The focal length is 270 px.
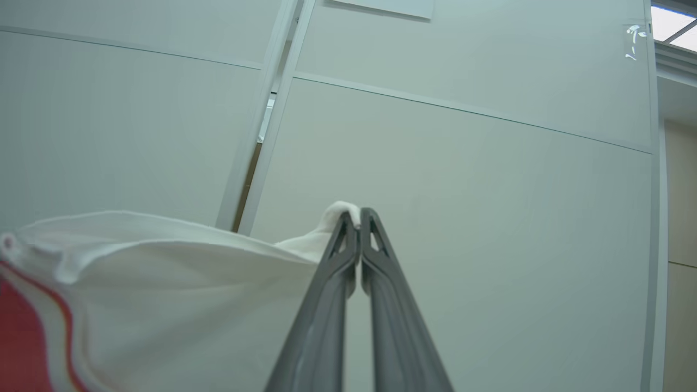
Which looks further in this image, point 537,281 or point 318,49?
point 318,49

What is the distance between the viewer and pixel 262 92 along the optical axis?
2.505ft

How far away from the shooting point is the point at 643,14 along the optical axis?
85.2 centimetres

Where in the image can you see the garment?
(164, 294)

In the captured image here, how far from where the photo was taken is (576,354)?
2.263ft

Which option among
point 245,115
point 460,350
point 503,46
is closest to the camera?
point 460,350

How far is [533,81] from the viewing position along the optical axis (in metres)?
0.82

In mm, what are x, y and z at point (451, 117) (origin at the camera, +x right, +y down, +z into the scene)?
(295, -224, 783)

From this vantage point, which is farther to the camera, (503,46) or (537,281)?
(503,46)

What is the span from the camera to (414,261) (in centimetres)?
70.8

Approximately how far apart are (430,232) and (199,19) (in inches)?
36.30

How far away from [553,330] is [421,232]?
433 millimetres

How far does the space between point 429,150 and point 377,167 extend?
159 mm

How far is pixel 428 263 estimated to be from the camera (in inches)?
27.92

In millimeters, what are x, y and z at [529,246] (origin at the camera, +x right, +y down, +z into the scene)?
(490, 141, 732)

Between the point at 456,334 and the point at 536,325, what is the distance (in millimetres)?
221

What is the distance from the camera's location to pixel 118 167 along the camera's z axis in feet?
2.29

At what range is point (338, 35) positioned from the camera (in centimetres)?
81.0
